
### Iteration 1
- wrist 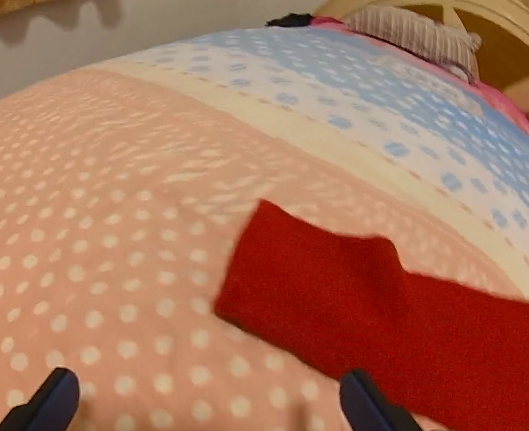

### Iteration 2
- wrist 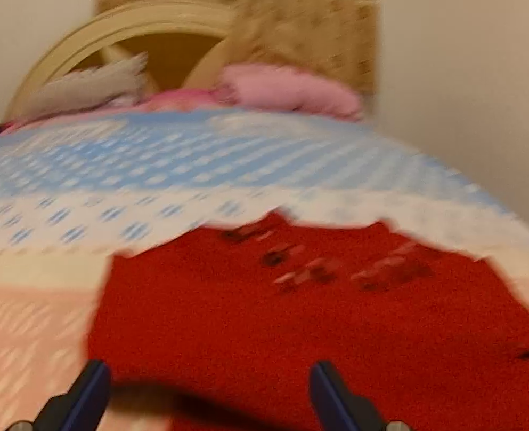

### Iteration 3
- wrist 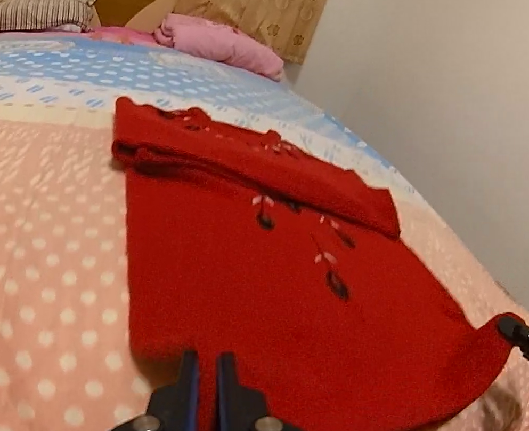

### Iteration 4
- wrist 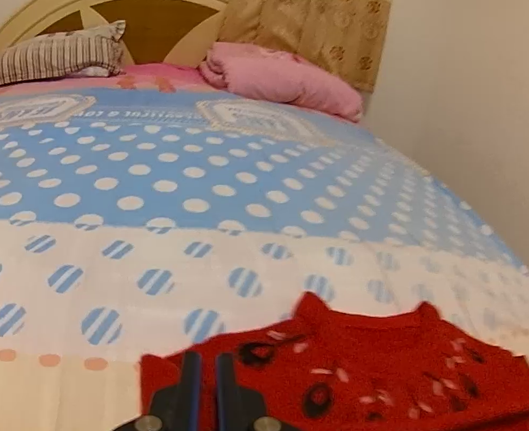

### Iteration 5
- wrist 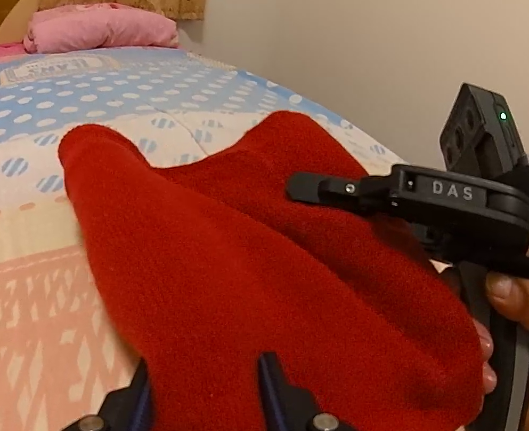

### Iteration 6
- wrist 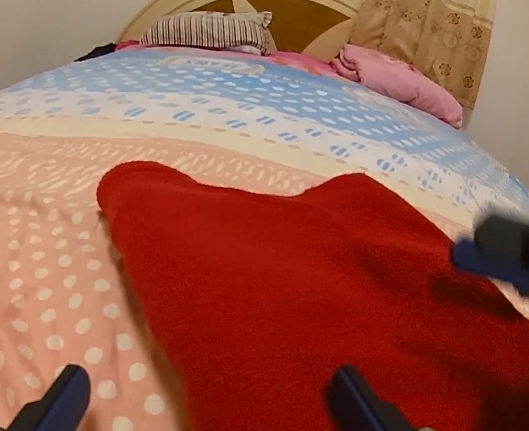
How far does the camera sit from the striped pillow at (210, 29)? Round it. 132 cm from the camera.
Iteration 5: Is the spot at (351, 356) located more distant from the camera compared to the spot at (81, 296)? No
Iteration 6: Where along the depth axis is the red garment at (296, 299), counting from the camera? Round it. 14 cm or so.
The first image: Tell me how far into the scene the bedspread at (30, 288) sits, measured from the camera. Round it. Maybe 13 cm.
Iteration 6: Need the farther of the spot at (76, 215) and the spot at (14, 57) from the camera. The spot at (14, 57), I'd say.
